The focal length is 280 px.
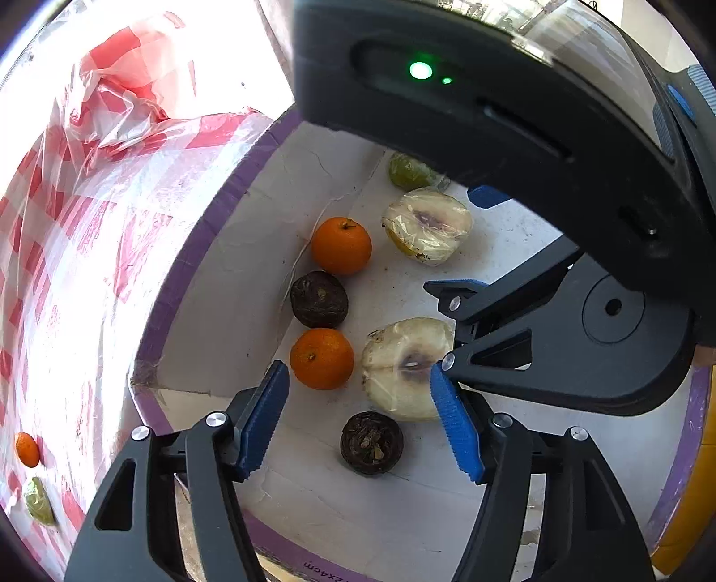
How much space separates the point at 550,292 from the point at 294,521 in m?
0.125

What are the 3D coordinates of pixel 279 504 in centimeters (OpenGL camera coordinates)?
(-3.2, -8.3, -8.4)

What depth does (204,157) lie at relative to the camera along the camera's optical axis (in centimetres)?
14.0

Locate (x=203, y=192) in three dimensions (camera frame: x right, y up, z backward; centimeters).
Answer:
(-8.5, 5.7, -12.5)

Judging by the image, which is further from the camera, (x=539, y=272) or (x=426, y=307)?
(x=426, y=307)

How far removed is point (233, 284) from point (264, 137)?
0.085 metres

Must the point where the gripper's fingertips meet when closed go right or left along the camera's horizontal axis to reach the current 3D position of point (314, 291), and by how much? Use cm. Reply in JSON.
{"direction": "left", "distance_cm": 3.0}

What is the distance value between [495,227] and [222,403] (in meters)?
0.241

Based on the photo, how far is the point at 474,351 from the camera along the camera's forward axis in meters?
0.087

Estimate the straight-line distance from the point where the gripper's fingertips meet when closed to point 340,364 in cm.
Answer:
3.5

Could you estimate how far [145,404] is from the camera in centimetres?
8.2

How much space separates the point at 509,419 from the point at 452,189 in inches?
8.40

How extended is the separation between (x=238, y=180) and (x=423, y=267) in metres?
0.143

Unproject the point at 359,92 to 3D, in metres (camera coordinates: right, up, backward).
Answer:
(0.000, 0.026, -0.028)

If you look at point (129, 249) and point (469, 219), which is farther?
point (469, 219)

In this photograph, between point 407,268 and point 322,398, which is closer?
point 322,398

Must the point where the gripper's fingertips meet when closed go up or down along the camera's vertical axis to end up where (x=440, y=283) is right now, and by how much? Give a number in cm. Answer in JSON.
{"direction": "up", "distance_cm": 4.2}

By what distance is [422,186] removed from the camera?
22.1 cm

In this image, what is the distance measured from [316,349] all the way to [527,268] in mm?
125

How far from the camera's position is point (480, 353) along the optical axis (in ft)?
0.277

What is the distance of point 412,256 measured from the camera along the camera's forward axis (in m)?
0.185

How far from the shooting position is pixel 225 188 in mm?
118

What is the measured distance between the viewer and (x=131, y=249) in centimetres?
12.4

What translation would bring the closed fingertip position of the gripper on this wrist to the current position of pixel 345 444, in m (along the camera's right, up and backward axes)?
(-0.008, -0.055, -0.020)

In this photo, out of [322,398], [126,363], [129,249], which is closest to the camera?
[126,363]

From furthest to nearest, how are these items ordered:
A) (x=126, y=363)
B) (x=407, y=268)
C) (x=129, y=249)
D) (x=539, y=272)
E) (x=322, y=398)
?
1. (x=407, y=268)
2. (x=322, y=398)
3. (x=129, y=249)
4. (x=126, y=363)
5. (x=539, y=272)

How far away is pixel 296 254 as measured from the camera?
19.2 centimetres
